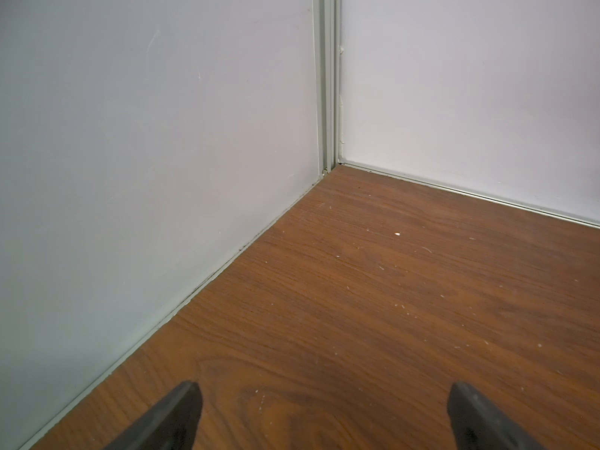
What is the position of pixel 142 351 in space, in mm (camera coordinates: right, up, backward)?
(-144, -110, -242)

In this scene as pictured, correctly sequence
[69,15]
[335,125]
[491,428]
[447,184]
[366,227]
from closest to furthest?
[491,428]
[69,15]
[366,227]
[447,184]
[335,125]

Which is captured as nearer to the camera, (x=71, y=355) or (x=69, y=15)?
(x=69, y=15)

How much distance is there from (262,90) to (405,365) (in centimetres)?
33.8

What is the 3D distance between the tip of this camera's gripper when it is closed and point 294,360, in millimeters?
136

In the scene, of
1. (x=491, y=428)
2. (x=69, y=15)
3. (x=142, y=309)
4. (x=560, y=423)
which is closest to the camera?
(x=491, y=428)

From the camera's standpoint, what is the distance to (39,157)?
0.645 ft

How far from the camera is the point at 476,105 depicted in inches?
13.33

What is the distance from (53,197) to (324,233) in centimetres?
25.7

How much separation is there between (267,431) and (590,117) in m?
0.462

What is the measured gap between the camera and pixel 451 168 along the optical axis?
394 mm

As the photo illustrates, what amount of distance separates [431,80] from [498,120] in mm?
106

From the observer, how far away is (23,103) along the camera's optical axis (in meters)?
0.185

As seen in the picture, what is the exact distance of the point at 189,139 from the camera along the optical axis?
28.0cm

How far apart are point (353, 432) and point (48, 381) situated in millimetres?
257

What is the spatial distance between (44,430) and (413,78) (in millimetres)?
536

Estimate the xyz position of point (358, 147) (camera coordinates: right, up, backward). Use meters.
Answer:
(0.114, 0.136, -0.481)

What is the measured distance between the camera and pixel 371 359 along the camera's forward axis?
0.206m

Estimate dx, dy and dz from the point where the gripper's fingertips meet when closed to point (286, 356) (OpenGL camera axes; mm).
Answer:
(-20, -54, -128)

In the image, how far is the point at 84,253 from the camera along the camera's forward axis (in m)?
0.230

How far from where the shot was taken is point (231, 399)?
0.200 m

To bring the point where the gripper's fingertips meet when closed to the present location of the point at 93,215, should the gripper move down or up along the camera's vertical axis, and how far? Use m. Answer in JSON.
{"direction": "up", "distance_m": 0.063}

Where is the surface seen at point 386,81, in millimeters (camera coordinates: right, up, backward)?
(138, 210, -398)

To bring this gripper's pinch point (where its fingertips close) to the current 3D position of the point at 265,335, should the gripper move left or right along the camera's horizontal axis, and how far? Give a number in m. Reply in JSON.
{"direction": "left", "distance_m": 0.040}

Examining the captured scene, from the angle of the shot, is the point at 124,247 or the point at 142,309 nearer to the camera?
the point at 124,247

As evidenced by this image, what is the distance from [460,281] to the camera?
0.253 m
